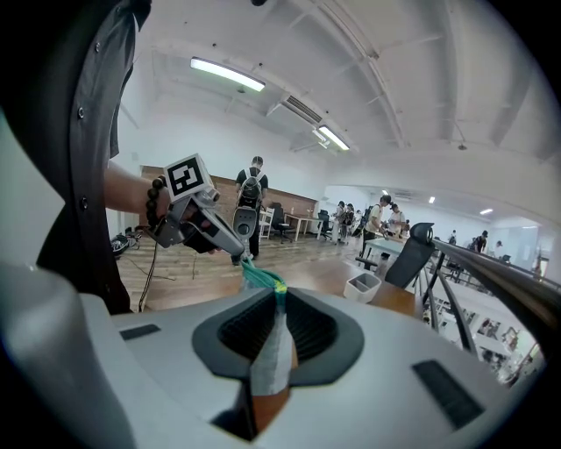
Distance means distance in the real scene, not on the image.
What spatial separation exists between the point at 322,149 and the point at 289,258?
12.000 feet

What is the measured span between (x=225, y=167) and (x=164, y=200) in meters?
3.240

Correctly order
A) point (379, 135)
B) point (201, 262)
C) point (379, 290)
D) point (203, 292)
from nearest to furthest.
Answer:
1. point (203, 292)
2. point (379, 290)
3. point (201, 262)
4. point (379, 135)

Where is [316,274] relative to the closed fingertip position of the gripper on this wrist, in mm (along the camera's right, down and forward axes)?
(184, 208, 503)

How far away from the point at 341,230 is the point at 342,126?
123.95 inches

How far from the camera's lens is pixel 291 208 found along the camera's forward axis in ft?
14.044

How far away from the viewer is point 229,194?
10.454 ft

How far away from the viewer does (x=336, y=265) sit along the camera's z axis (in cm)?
75.9

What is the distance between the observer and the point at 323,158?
14.687ft

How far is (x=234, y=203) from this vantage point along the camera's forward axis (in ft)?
10.871

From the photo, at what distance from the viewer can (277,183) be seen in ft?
12.394

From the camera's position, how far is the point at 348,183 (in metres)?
4.048

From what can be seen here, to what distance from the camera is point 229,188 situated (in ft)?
10.332

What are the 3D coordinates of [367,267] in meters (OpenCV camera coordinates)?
(0.918, 0.487, 1.205)

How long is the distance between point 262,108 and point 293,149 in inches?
59.76

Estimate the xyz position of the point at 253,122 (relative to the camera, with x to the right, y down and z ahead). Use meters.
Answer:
(-0.709, -2.611, 2.942)

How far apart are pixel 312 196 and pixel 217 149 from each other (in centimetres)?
333.1

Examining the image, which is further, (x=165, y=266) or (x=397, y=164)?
(x=397, y=164)

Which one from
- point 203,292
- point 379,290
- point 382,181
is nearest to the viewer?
point 203,292

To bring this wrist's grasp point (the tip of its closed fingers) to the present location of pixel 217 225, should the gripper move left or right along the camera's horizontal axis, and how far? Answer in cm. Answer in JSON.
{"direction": "left", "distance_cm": 9.5}

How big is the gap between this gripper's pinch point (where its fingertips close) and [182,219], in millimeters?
185

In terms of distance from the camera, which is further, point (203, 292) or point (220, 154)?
point (220, 154)

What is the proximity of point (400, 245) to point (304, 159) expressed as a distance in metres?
3.609

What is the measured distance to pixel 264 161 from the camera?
3.403 metres

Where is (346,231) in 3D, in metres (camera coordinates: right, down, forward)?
(2.226, 0.313, 4.178)

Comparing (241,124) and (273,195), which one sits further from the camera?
(273,195)

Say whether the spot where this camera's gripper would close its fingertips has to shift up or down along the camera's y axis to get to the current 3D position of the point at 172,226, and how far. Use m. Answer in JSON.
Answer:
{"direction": "up", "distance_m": 0.045}
